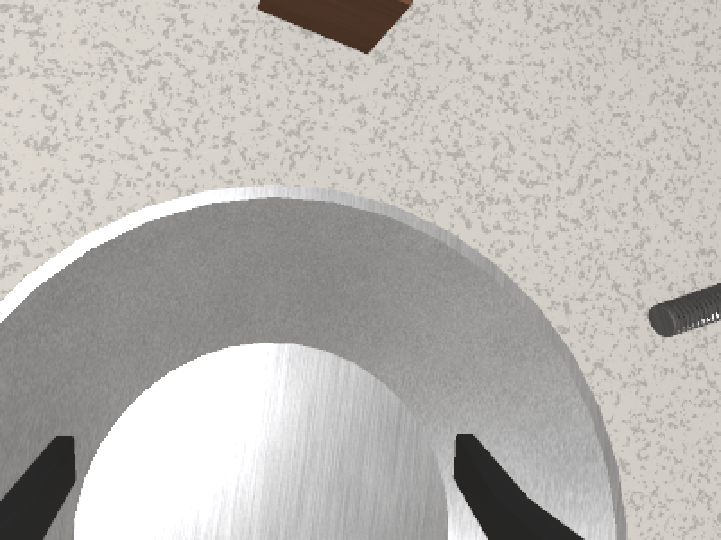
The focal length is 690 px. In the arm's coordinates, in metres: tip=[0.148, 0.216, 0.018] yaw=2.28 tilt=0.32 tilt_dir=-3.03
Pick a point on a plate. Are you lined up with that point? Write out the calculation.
Plate: pixel (259, 404)
Where the gripper would land: (248, 440)
Error right in the picture ≈ 0.002 m
Error up in the picture ≈ 0.009 m
Picture right, in the arm's axes = (cos(yaw), sin(yaw)) = (cos(2.28), sin(2.28)) = (-0.651, 0.759)
Picture up, in the arm's axes = (-sin(yaw), cos(yaw)) = (-0.759, -0.651)
Move = error right × picture right + error up × picture up = 0.002 × (-0.651, 0.759) + 0.009 × (-0.759, -0.651) = (-0.008, -0.004) m
New position = tip + move = (0.148, 0.216) + (-0.008, -0.004) = (0.140, 0.212) m
Distance to move = √((-0.008)² + (-0.004)²) = 0.009 m
Lined up (within 0.02 m)? 0.009 < 0.02, so yes
